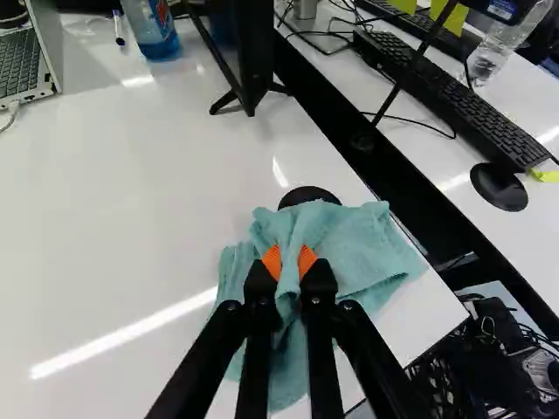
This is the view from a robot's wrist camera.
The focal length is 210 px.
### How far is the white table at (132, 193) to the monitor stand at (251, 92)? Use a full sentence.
The distance separating the white table at (132, 193) and the monitor stand at (251, 92) is roughly 202 mm.

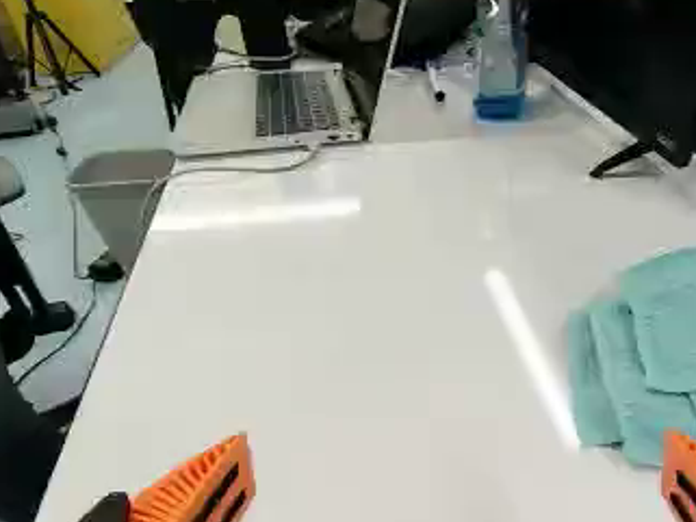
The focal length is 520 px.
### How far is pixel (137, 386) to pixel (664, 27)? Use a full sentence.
The distance separating pixel (137, 386) and pixel (664, 27) is roughly 520 mm.

